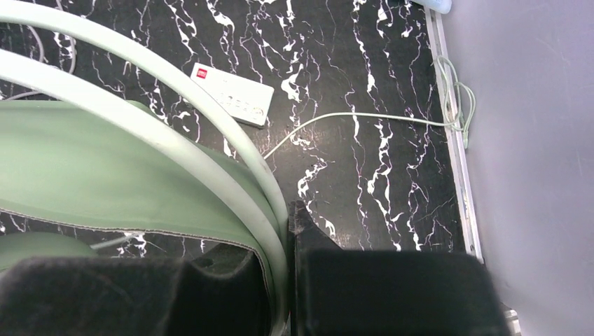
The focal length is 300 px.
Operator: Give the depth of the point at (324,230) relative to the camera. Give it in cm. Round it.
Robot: Around 46 centimeters
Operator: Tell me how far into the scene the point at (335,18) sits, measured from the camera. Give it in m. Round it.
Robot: Around 0.47 meters
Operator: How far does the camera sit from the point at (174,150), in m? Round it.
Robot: Around 0.08 meters
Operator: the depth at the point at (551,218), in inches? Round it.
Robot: Around 16 inches
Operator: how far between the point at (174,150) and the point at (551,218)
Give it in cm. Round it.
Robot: Around 49 centimeters
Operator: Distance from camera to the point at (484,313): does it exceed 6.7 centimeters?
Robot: No
